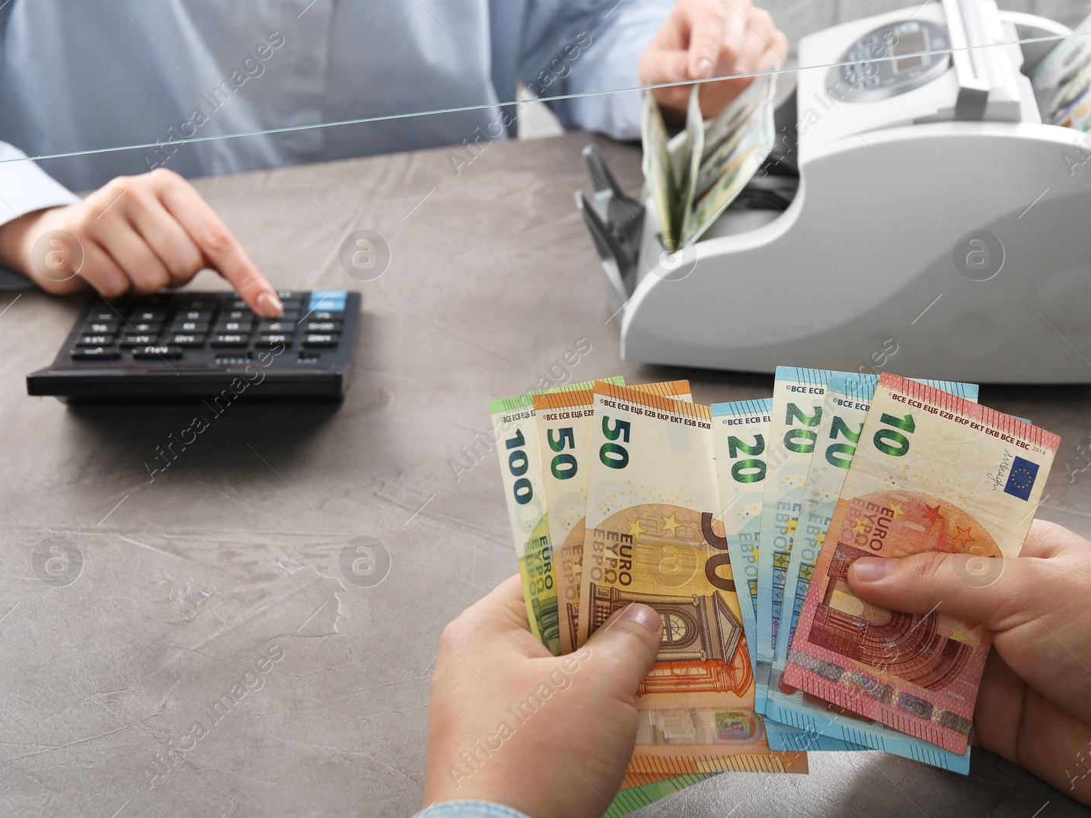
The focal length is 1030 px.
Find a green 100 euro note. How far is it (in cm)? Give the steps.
Location: (529, 509)
Edges: (514, 396), (553, 654)
Apparent span = sqrt((553 - 514)^2 + (654 - 396)^2) = 261 px
Physical span ≈ 9.3 cm
Depth = focal length * physical span / apparent span = 1030 * 9.3 / 261 = 36.7 cm
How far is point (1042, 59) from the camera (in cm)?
46.4
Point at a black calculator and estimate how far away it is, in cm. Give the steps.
Location: (207, 349)
Edges: (28, 378), (354, 339)
Apparent span = sqrt((354 - 28)^2 + (378 - 339)^2) = 328 px
Physical span ≈ 15.1 cm
Depth = focal length * physical span / apparent span = 1030 * 15.1 / 328 = 47.4 cm
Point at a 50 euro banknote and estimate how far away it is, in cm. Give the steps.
Location: (676, 584)
Edges: (628, 389), (713, 772)
Apparent span = sqrt((713 - 628)^2 + (772 - 389)^2) = 392 px
Physical span ≈ 13.9 cm
Depth = focal length * physical span / apparent span = 1030 * 13.9 / 392 = 36.5 cm
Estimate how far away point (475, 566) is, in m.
0.402
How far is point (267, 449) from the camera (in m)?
0.453
